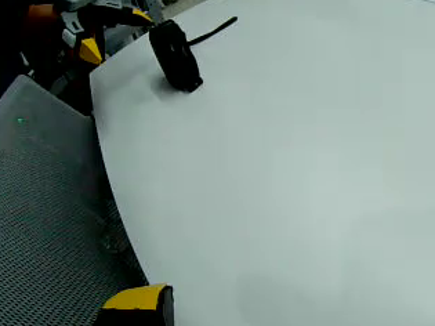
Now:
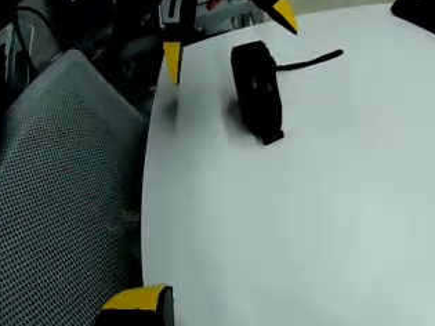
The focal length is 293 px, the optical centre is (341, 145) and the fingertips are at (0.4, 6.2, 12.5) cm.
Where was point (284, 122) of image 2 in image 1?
[200, 72]
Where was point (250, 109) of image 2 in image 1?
[173, 71]
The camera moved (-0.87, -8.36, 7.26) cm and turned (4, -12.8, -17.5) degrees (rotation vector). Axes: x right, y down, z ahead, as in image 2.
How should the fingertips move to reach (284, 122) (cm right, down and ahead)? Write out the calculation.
Same point in image 1: (200, 72)
Lens distortion: too large to triangulate
Depth by eye ~ 32.5 cm
Right of the camera ~ -6.5 cm
Down from the camera ~ -2.6 cm
Offset = (right, down, depth) - fingertips = (-6.5, -2.6, 32.5) - (0.4, 6.2, 12.5) = (-6.9, -8.8, 20.0) cm
Between the fingers? no
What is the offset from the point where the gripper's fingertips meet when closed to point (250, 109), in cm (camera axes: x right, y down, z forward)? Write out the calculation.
Same point in image 1: (173, 71)
Lens distortion: too large to triangulate
Depth by eye ~ 31.0 cm
Right of the camera ~ -10.0 cm
Down from the camera ~ -4.0 cm
Offset = (right, down, depth) - fingertips = (-10.0, -4.0, 31.0) - (0.4, 6.2, 12.5) = (-10.4, -10.2, 18.5) cm
Between the fingers? no
